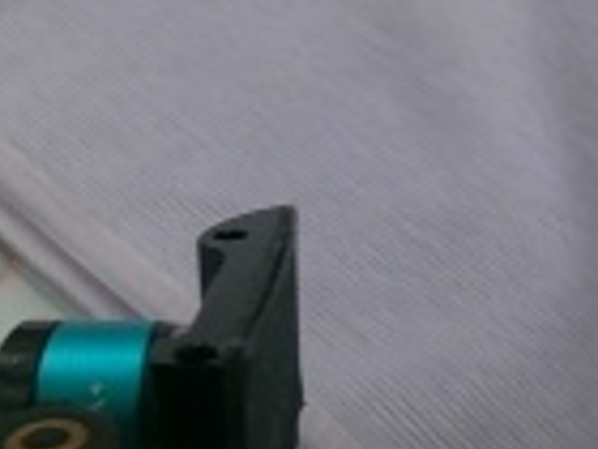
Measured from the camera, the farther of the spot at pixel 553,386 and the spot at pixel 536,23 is the spot at pixel 536,23.
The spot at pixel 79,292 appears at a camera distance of 142 millimeters.
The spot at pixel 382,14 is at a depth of 171 millimeters.
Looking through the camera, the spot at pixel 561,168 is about 150 millimeters away.
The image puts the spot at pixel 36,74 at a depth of 166 millimeters.
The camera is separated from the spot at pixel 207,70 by 165 millimeters.
